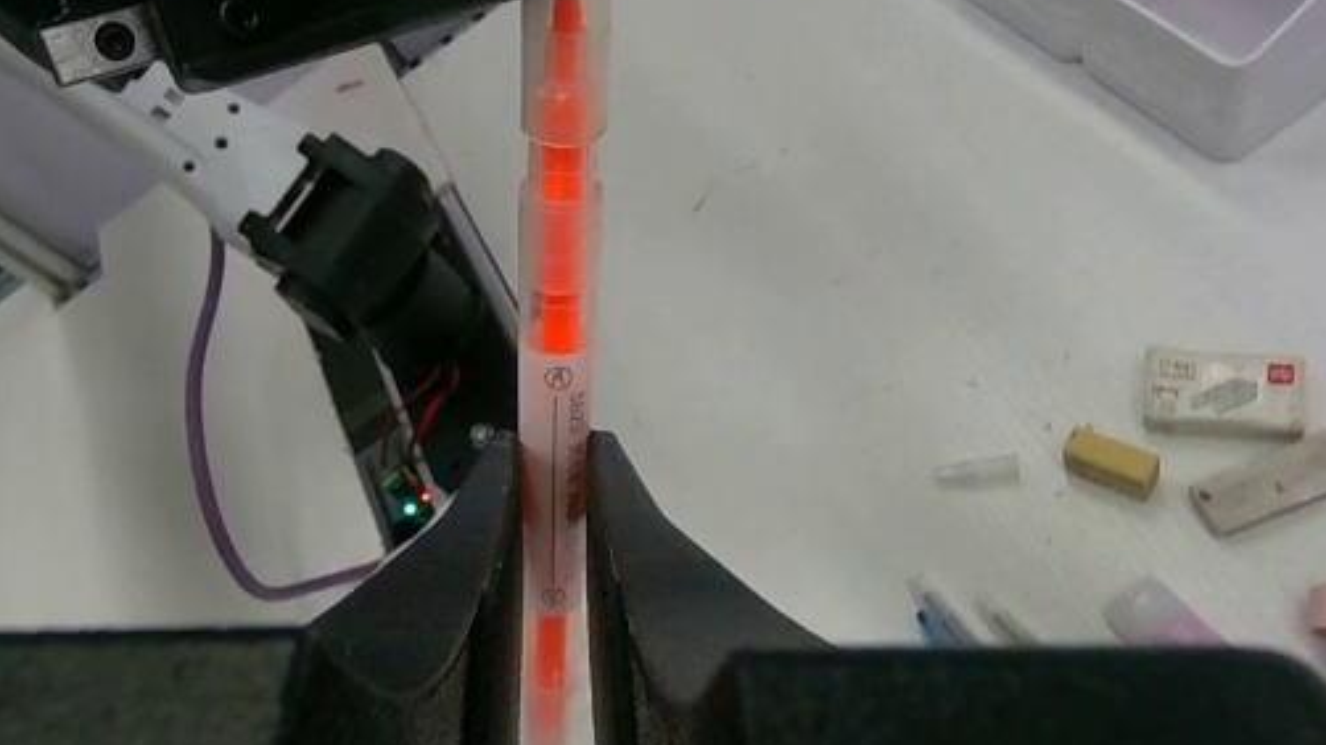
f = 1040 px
The image puts the small white eraser at 1245,394 at a depth of 39.3 cm.
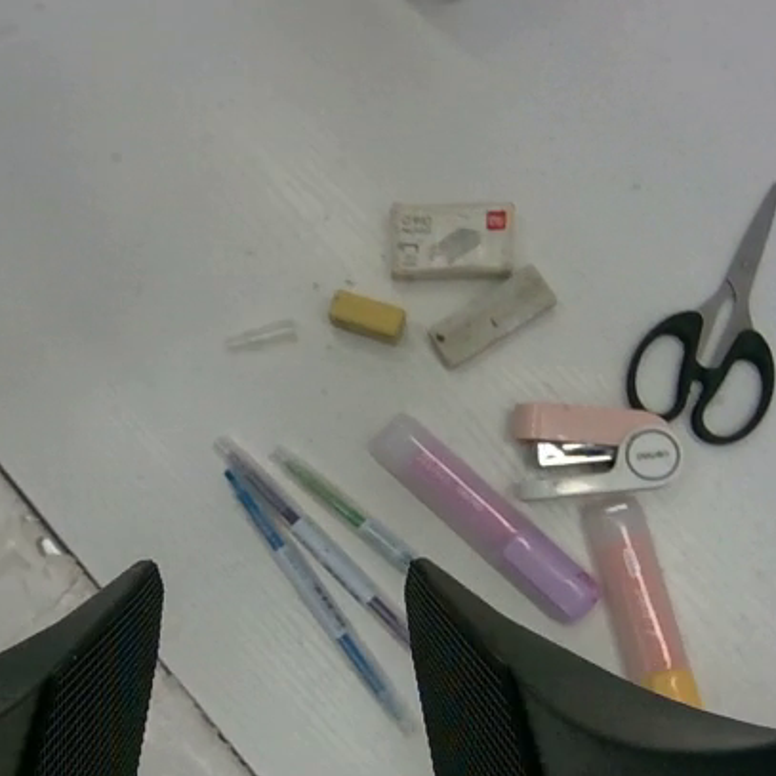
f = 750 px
The image puts the small white eraser at 447,239 at a depth of 32.9 cm.
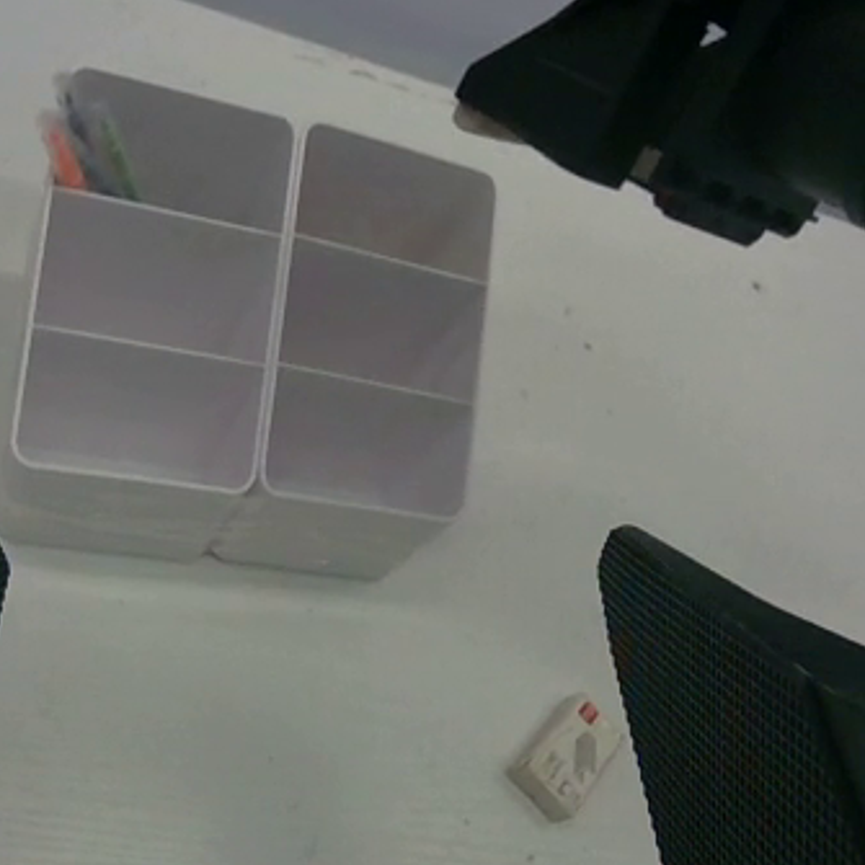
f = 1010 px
The image puts the small white eraser at a depth of 45.1 cm.
